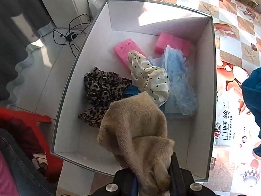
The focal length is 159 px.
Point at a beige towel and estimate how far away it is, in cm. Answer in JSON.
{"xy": [140, 132], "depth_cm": 10.3}
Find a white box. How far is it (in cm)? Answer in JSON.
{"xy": [211, 85], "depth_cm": 22.0}
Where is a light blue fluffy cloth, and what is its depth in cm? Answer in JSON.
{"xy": [179, 85], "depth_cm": 26.2}
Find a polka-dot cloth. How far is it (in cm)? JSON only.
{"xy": [151, 78], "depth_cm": 22.0}
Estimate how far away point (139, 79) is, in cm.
24.7
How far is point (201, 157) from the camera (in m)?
0.21
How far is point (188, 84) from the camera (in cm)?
26.6
